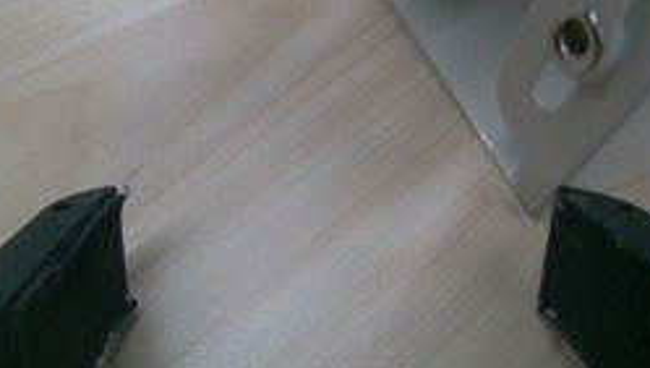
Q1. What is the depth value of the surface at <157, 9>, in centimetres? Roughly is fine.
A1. 14 centimetres

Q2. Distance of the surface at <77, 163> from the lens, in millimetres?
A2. 114 millimetres

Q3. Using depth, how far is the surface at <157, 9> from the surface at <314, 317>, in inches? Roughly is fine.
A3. 3 inches

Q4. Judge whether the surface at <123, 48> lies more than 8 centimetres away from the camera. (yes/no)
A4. Yes

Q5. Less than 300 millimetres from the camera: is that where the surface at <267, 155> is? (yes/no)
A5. Yes

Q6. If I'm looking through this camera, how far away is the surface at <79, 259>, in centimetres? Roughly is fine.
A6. 7 centimetres

